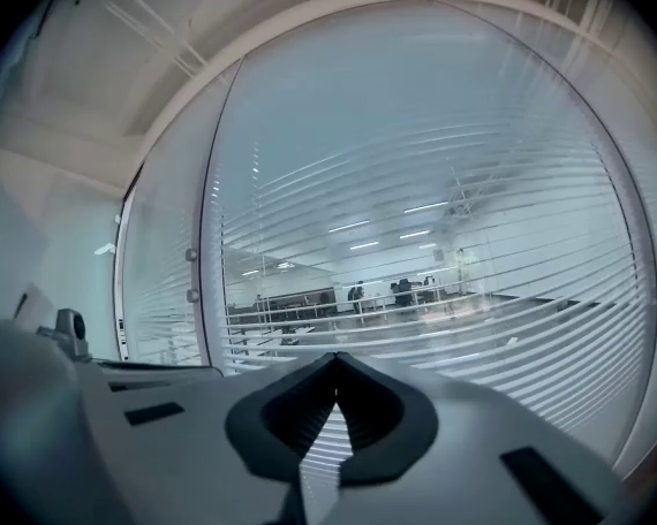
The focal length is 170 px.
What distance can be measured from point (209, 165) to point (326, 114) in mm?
359

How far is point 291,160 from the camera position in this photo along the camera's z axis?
312 mm

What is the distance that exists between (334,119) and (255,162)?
19.4cm

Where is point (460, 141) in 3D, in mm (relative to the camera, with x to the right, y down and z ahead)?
(212, -201, 209)

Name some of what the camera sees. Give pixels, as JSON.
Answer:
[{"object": "blinds", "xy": [447, 278]}]

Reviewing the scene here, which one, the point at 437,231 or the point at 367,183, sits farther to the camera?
the point at 367,183

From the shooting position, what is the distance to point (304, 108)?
12.98 inches

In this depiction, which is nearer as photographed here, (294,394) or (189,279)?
(294,394)

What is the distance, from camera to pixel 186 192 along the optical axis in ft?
1.49

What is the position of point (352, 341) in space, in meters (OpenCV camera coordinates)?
(0.033, 0.111, 0.228)

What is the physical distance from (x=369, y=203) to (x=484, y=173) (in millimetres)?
189

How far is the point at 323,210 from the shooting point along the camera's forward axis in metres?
0.27

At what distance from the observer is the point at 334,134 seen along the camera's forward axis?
0.943 ft

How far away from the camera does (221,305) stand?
0.33 m

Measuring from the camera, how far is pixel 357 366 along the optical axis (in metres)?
0.08

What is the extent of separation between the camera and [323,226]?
10.53 inches

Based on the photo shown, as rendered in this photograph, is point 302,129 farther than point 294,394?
Yes

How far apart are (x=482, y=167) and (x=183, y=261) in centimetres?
67.0
